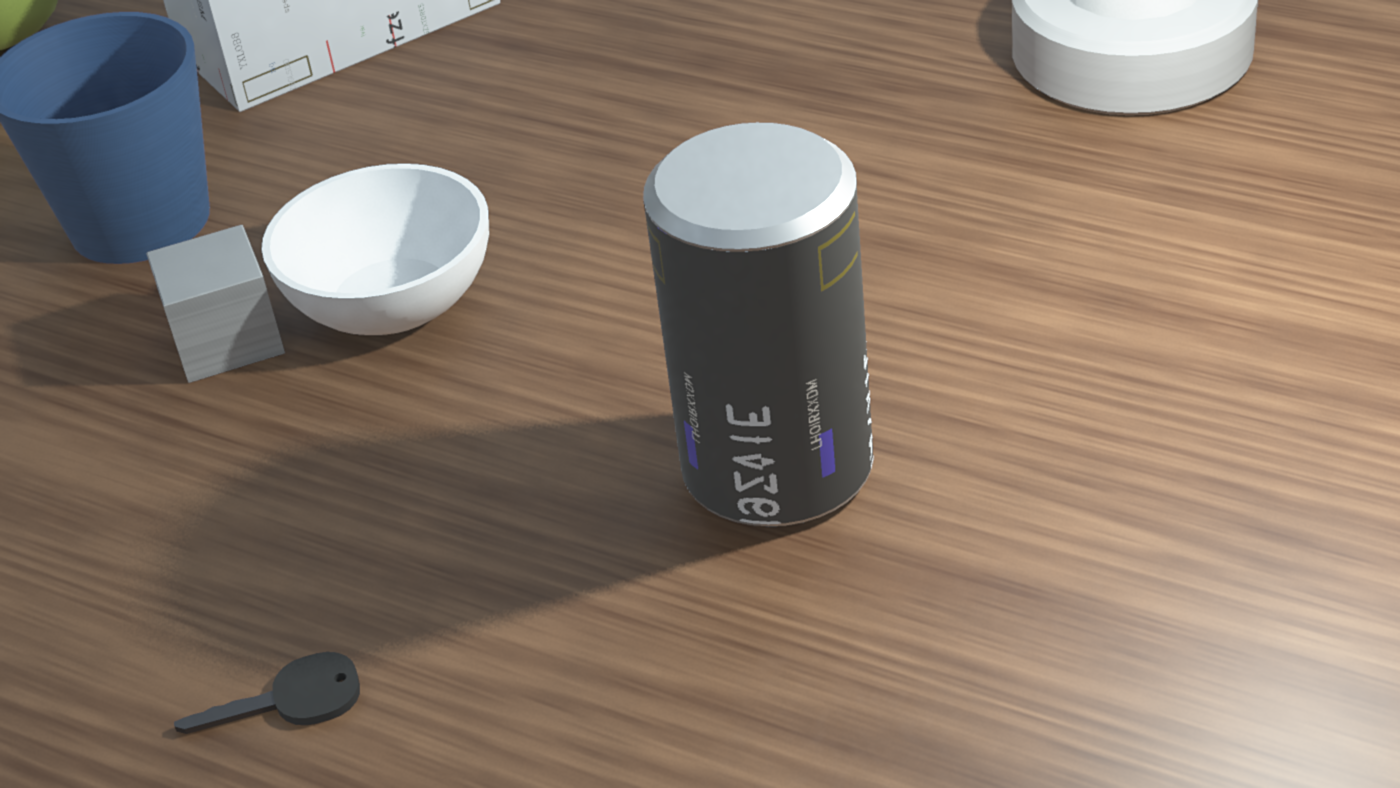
<question>Can you measure the cup at (x=120, y=154) to the bowl at (x=379, y=247)? No need to be exact.</question>
<answer>11 centimetres</answer>
<question>The cup is how far from the camera? No need to be exact.</question>
<answer>83 centimetres</answer>
<question>Looking at the cube at (x=216, y=303), how wide is it? No need to be exact.</question>
<answer>4 centimetres</answer>
<question>Do you think the key or the bowl is closer to the camera?</question>
<answer>the key</answer>
<question>How wide must the gripper open to fit around the bowl? No need to be exact.</question>
<answer>8 centimetres</answer>
<question>How far would I have to move to get from the cube at (x=216, y=303) to the key at (x=292, y=695) in a straight line? No need to be exact.</question>
<answer>18 centimetres</answer>
